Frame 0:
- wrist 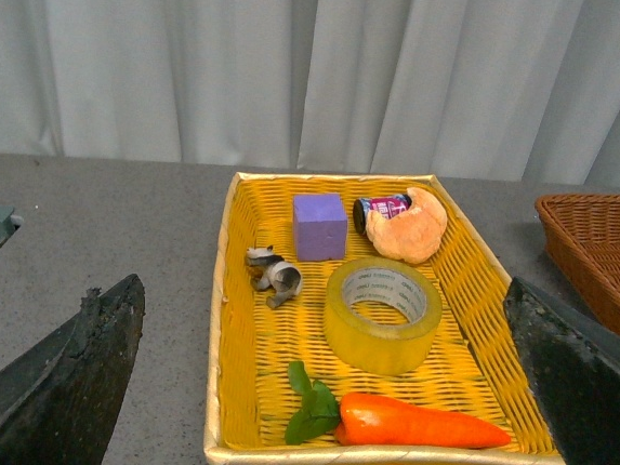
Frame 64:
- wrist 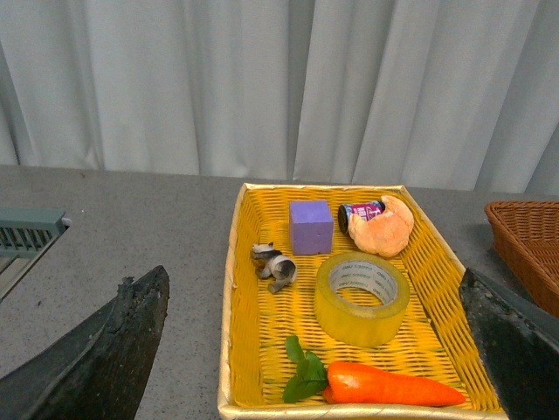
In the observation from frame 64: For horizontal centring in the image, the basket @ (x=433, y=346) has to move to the left.
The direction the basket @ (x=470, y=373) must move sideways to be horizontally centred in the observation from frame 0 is left.
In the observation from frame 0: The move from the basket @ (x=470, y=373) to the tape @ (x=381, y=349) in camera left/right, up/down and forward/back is 0.089 m left, 0.031 m up and 0.024 m back.
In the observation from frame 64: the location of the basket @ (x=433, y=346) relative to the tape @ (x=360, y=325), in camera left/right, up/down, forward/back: 0.091 m right, 0.031 m down and 0.024 m forward
